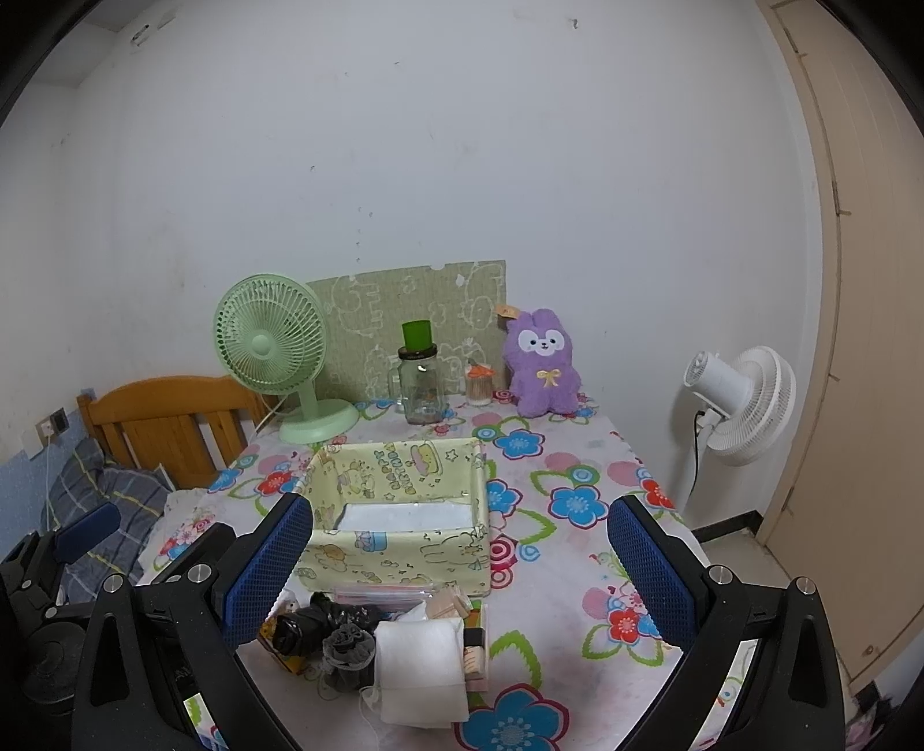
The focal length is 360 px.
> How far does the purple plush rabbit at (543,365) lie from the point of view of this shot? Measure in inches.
It's roughly 25.3 in from the lens.
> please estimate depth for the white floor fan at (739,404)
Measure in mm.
601 mm.
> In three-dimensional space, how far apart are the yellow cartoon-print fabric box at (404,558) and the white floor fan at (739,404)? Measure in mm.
Estimated: 744 mm.
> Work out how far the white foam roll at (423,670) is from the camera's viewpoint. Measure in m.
0.201 m.
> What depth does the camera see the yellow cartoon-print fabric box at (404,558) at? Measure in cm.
About 28.0 cm from the camera.
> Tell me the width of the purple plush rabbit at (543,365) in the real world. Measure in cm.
Maybe 12.6 cm.
